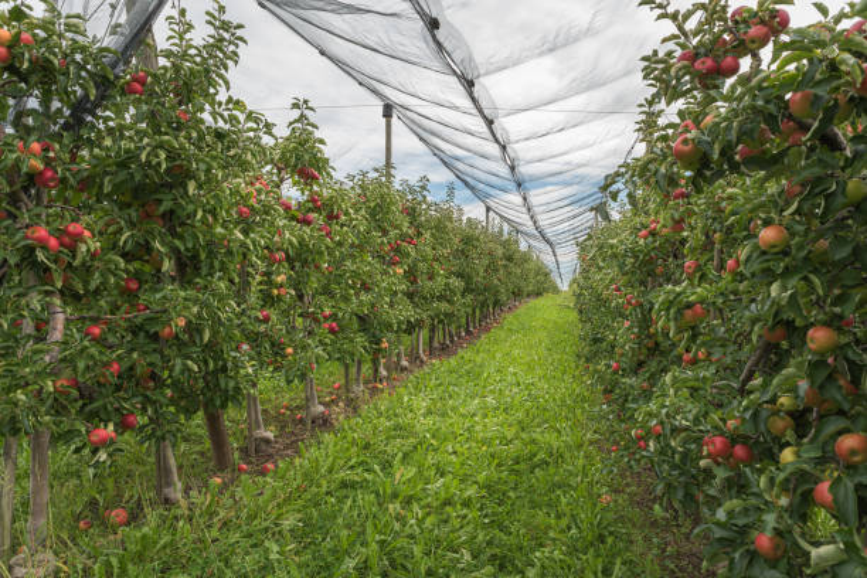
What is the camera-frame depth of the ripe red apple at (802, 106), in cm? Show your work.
Edges: (801, 90), (801, 119)
Physical span across the view ≈ 6.5 cm
Span in pixels = 119 − 90 = 29 px
Focal length ≈ 430 px
Distance from the camera = focal length × physical span / span in pixels = 430 × 6.5 / 29 = 96.4 cm
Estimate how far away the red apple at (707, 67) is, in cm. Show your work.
Edges: (692, 66), (718, 66)
Physical span across the view ≈ 7.8 cm
Span in pixels = 718 − 692 = 26 px
Distance from the camera = focal length × physical span / span in pixels = 430 × 7.8 / 26 = 129.0 cm
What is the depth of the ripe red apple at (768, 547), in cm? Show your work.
Edges: (753, 545), (784, 545)
Physical span across the view ≈ 8.2 cm
Span in pixels = 784 − 753 = 31 px
Distance from the camera = focal length × physical span / span in pixels = 430 × 8.2 / 31 = 113.7 cm
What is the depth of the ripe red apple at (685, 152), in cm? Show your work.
Edges: (676, 140), (698, 163)
Physical span across the view ≈ 9.0 cm
Span in pixels = √((698 − 676)² + (163 − 140)²) = 32 px
Distance from the camera = focal length × physical span / span in pixels = 430 × 9.0 / 32 = 120.9 cm
